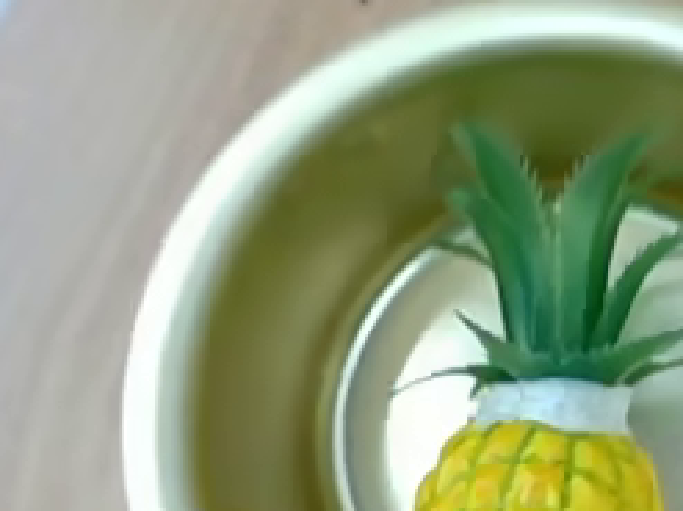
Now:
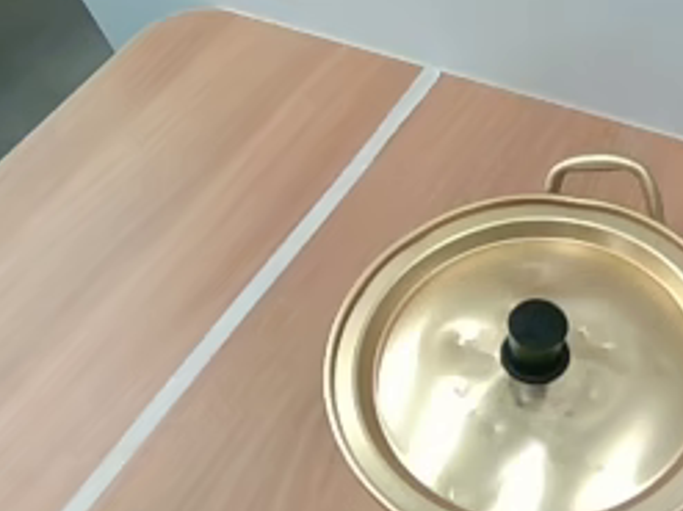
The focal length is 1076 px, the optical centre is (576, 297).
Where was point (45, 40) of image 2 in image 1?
out of view
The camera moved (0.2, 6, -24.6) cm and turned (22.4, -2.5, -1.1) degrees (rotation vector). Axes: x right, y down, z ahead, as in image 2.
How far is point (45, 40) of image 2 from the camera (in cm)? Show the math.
Same point in image 1: out of view, so can't triangulate
Depth by eye ≈ 192.7 cm
